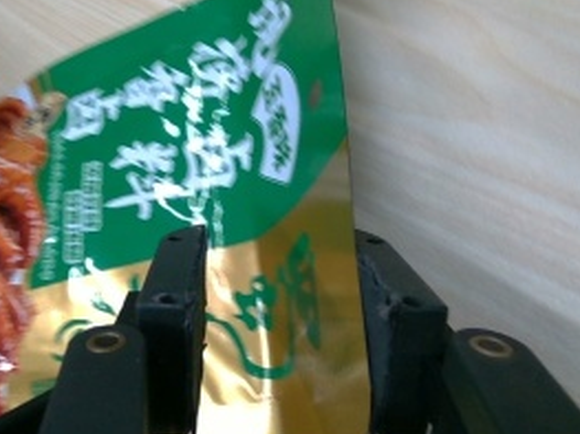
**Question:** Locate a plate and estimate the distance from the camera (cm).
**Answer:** Can't see any plate

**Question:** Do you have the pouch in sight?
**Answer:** Yep

